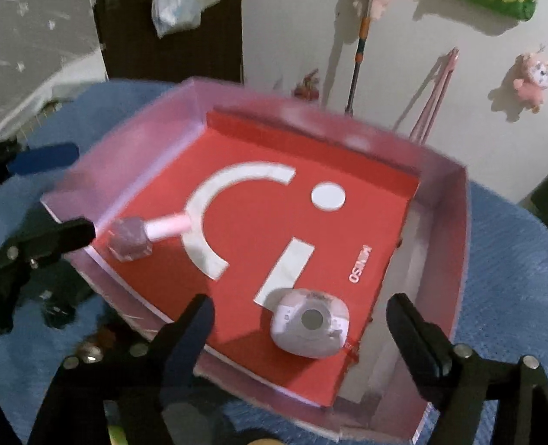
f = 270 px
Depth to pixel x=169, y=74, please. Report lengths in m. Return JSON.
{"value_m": 0.953}

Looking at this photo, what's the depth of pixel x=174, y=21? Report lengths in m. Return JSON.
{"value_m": 0.697}

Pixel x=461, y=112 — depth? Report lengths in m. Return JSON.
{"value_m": 0.914}

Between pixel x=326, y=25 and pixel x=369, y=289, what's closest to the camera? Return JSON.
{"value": "pixel x=369, y=289"}

